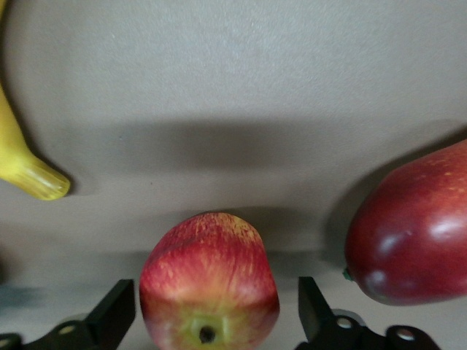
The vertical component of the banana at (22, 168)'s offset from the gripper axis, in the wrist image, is 69 mm up.
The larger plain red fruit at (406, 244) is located 100 mm from the end effector's fingertips.
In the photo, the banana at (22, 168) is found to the left of the gripper.
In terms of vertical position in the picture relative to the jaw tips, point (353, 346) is further down.
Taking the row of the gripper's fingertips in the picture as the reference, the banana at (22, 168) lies above it.
